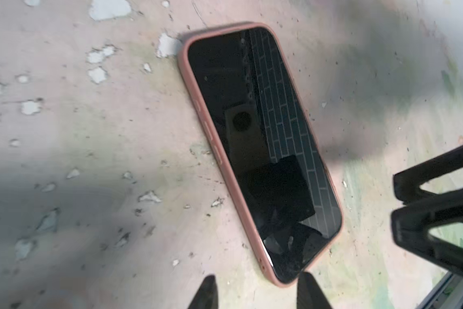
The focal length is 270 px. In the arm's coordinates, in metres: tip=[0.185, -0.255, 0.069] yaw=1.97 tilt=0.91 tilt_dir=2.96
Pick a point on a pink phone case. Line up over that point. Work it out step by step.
Pink phone case: pixel (187, 47)
Spot straight below the gripper: (187, 258)
Error right in the image ≈ -0.011 m
Error up in the image ≈ 0.106 m
Image right, in the arm's axes = (cos(yaw), sin(yaw)) = (cos(1.97), sin(1.97)) = (-0.389, 0.921)
Image up, in the arm's axes = (-sin(yaw), cos(yaw)) = (-0.921, -0.389)
Move = error right × image right + error up × image up = -0.011 × (-0.389, 0.921) + 0.106 × (-0.921, -0.389) = (-0.093, -0.051) m
New position = tip + move = (0.185, -0.255) + (-0.093, -0.051) = (0.092, -0.306) m
Length of the move = √((-0.093)² + (-0.051)²) = 0.106 m
Lined up already (within 0.02 m)? 0.106 ≥ 0.02, so no
